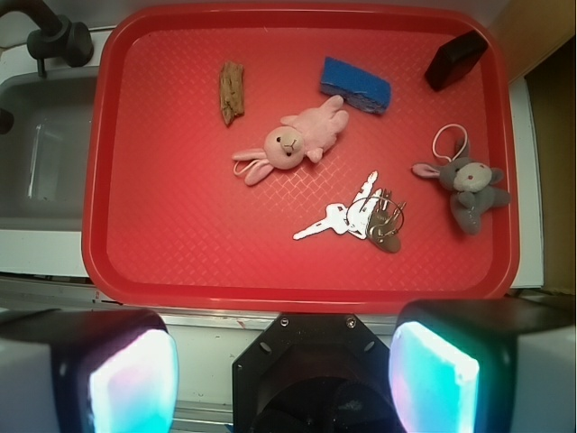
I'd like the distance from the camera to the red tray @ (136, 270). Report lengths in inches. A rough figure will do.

11in

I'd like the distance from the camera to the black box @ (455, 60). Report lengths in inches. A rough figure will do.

10in

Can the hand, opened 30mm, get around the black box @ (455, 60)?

No

